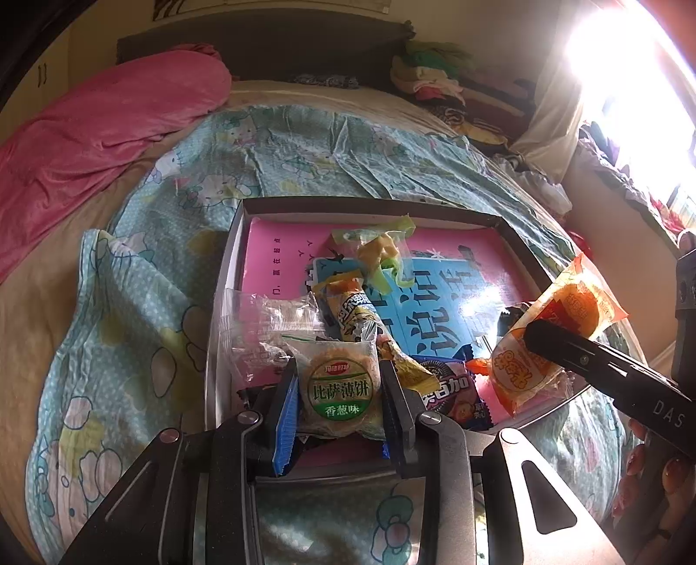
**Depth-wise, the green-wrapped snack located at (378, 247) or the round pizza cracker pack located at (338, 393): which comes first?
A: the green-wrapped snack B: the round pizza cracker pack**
B

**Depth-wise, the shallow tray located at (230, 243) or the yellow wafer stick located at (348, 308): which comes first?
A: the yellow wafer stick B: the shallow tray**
A

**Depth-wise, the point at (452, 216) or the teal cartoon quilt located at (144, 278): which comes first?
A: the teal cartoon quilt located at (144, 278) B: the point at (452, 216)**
A

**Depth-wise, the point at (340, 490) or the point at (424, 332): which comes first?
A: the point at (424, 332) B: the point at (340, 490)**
B

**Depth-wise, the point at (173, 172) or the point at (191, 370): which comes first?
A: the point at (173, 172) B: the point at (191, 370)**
B

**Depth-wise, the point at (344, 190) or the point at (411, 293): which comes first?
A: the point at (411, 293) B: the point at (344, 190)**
A

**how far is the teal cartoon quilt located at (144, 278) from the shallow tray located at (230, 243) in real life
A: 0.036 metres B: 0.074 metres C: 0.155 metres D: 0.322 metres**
B

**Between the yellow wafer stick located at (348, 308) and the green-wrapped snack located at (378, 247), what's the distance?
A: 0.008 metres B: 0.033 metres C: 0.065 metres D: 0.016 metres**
C

